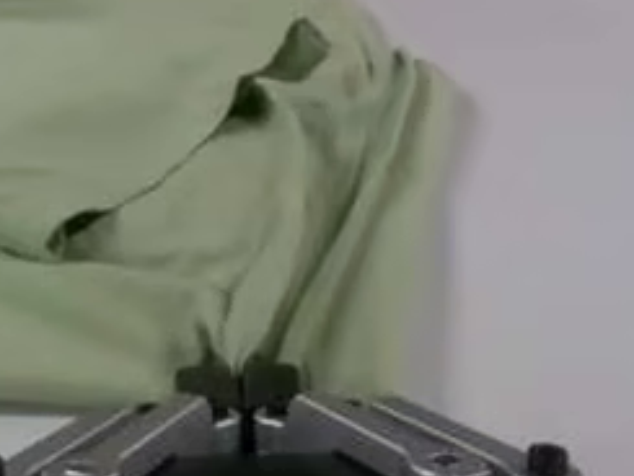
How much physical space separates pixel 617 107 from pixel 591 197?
73 millimetres

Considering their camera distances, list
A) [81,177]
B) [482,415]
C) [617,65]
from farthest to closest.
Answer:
[617,65], [81,177], [482,415]

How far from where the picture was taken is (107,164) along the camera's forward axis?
0.325 meters

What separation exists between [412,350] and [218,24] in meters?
0.241

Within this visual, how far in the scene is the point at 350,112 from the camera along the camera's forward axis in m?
0.350

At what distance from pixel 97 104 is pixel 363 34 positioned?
0.445 feet

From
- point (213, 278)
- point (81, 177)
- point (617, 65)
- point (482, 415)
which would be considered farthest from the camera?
point (617, 65)

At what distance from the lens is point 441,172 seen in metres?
0.331

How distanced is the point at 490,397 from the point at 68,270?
13.3 cm

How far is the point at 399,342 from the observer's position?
0.256 meters

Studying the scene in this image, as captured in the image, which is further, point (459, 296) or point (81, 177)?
point (81, 177)

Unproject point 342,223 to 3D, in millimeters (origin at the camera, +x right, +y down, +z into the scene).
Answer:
(8, -5, 301)

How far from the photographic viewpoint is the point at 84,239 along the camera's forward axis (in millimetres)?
292

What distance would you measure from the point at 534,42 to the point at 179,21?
0.178 metres

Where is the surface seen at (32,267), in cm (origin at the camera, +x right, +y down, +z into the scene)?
(-9.4, 1.0, 27.4)

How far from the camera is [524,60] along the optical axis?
412 millimetres

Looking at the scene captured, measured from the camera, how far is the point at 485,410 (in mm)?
236

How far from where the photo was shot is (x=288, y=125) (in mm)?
332

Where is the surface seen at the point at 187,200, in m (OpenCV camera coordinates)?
(-0.047, -0.014, 0.305)

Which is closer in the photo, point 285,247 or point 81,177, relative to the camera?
point 285,247

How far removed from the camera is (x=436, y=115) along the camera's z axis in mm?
360

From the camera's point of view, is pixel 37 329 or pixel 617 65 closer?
pixel 37 329

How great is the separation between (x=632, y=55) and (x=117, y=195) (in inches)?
10.03
